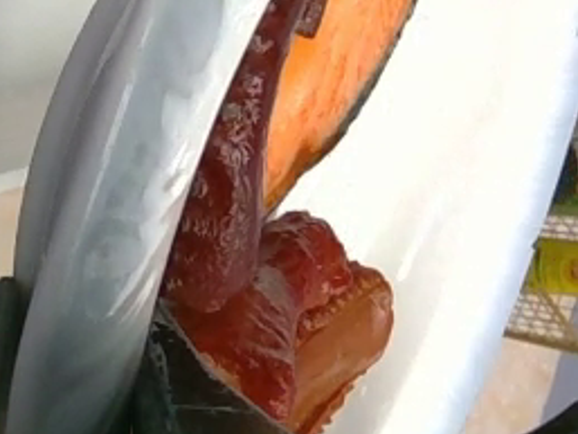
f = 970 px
**How far into the scene is the point at (x=212, y=12), counting from the camera? Measure in centimetres. Number only.**
10.4

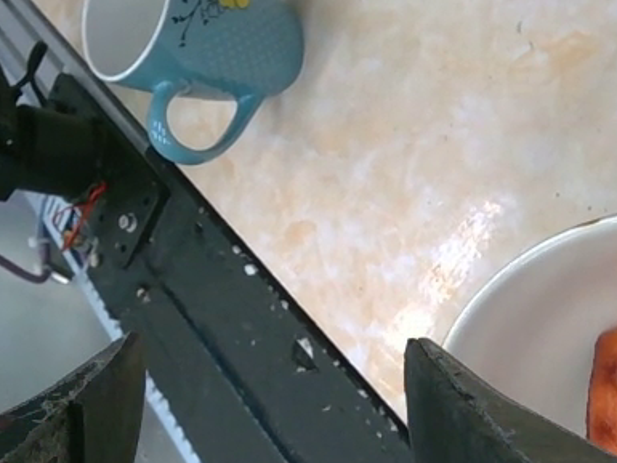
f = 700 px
**How far into the scene is the point at (x=212, y=164), counting from the camera? Measure in centimetres. Number only.**
45.0

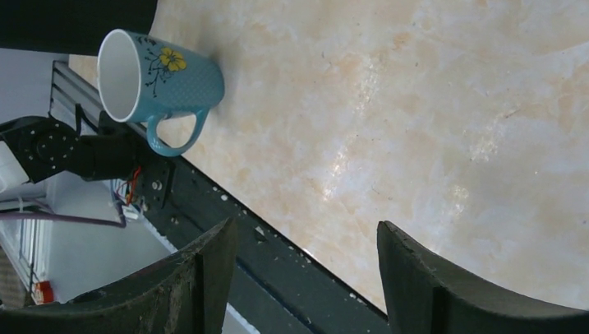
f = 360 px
**How far into the scene is the point at (x=281, y=234), counting from the camera? Measure in centimetres. Number only.**
37.0

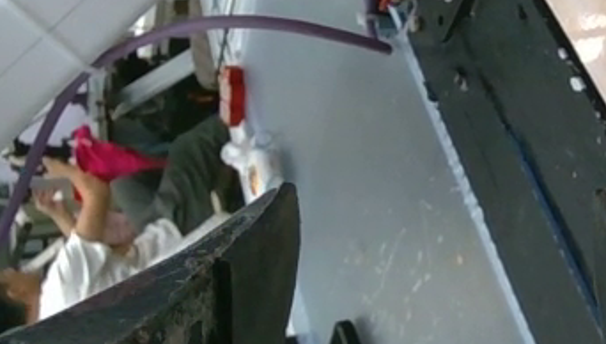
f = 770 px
**How far into the scene is the point at (x=603, y=112), counting from the camera? Measure in centimetres. Number only.**
32.7

